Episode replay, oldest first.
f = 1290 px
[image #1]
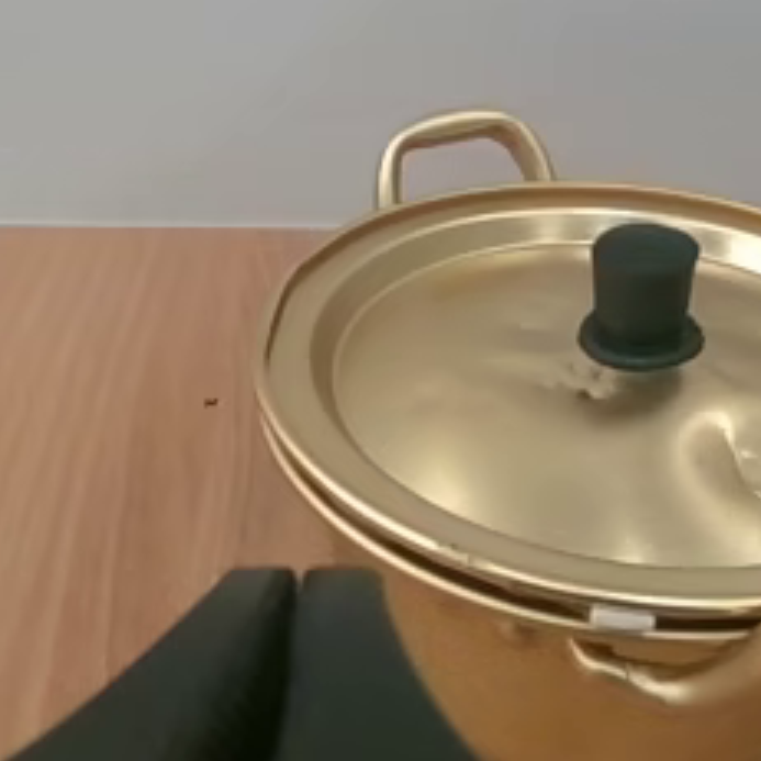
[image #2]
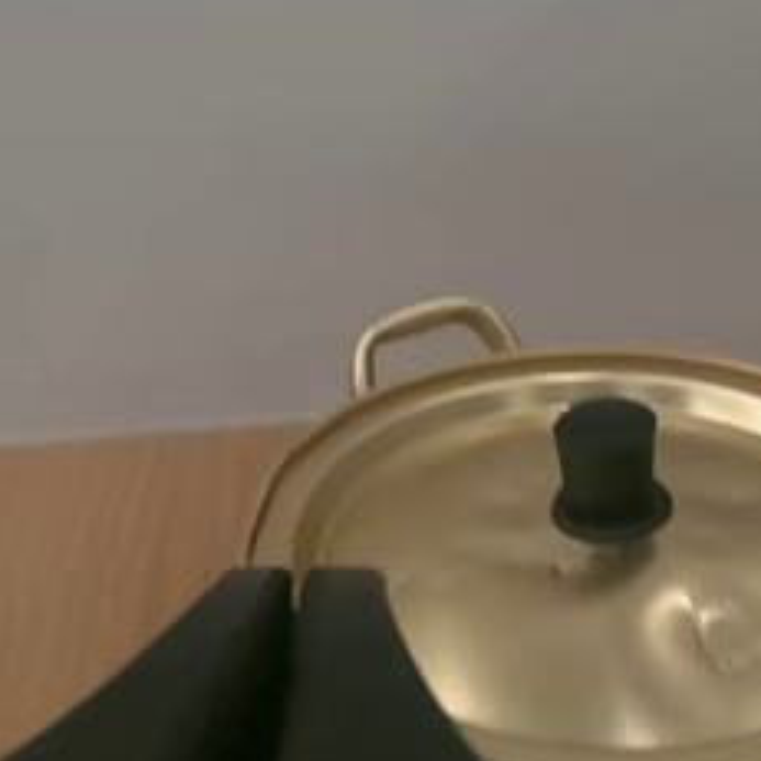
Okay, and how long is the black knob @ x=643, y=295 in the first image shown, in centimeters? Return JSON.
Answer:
{"estimate_cm": 3.3}
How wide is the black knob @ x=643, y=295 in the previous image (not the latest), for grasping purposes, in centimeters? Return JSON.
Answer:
{"estimate_cm": 2.1}
